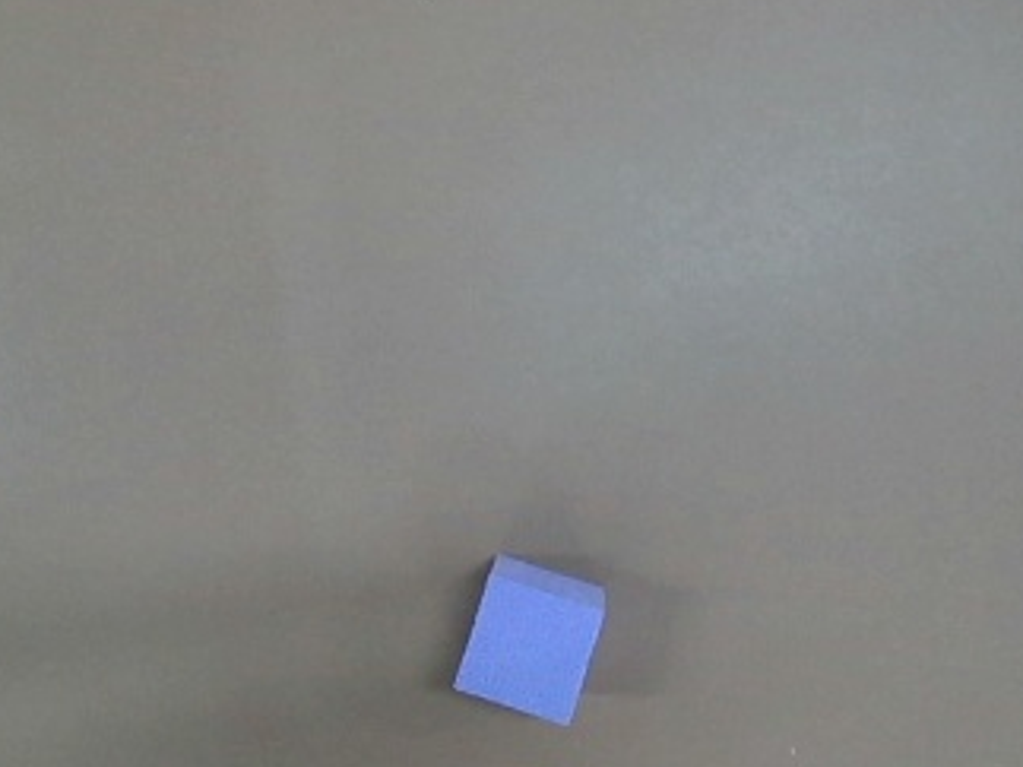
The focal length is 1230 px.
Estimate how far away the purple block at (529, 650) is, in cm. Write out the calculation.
Physical span ≈ 6.9 cm
Opposite edges: (511, 709), (554, 573)
Apparent span = √((554 − 511)² + (709 − 573)²) = 143 px
Depth = focal length × physical span / apparent span = 1230 × 6.9 / 143 = 59.3 cm
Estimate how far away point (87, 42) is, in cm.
65.6
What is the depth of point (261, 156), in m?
0.66
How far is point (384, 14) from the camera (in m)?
0.65
